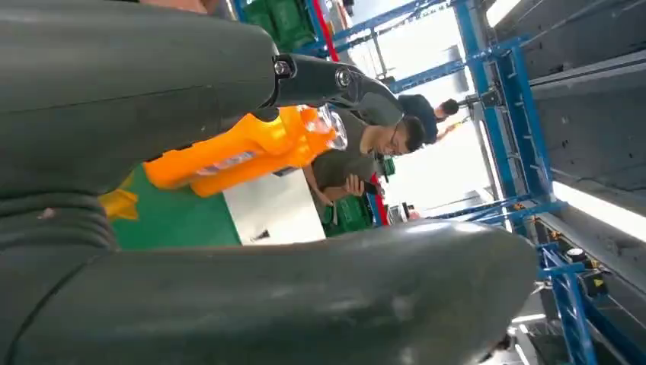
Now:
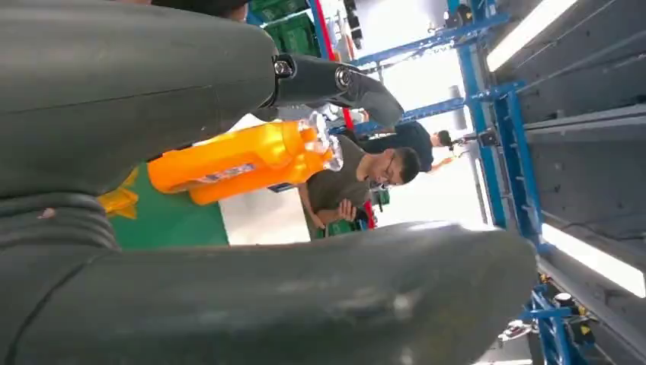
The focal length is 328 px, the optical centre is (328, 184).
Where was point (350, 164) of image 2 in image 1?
[353, 140]
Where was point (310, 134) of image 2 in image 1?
[311, 115]
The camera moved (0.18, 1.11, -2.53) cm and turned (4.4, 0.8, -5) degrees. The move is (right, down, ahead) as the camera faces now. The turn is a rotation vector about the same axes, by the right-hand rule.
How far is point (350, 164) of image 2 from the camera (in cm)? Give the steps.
In image 1: (353, 140)
Lens distortion: small
Without the rotation = (353, 140) rotated by (-4.4, -0.8, 5) degrees = (351, 168)
Parallax in y = 168 - 164 = 4 px, too small to triangulate
Depth by eye ≈ 166.5 cm
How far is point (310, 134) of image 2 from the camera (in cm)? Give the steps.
In image 1: (311, 115)
Lens distortion: small
Without the rotation = (311, 115) rotated by (-4.4, -0.8, 5) degrees = (312, 139)
Parallax in y = 139 - 134 = 5 px, too small to triangulate
Depth by eye ≈ 52.5 cm
